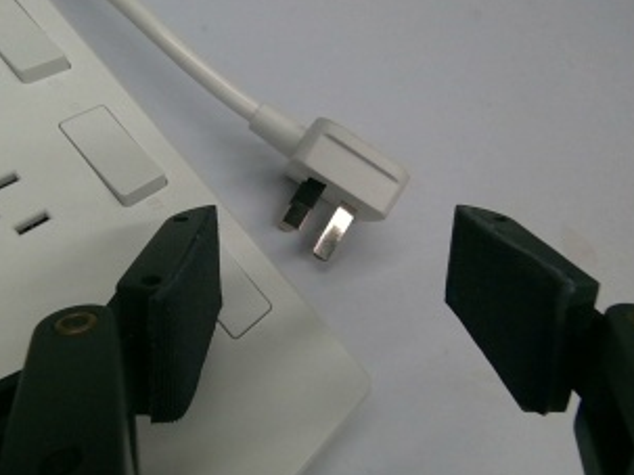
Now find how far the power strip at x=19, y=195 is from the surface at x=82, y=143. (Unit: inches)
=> 0.8 in
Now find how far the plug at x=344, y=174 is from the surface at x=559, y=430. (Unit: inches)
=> 5.0 in
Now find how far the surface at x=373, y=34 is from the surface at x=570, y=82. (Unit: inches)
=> 5.2 in
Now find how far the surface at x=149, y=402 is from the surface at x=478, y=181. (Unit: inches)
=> 6.9 in
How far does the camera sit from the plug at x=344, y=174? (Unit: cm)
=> 13.8 cm
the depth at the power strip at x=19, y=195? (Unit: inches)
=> 4.3 in
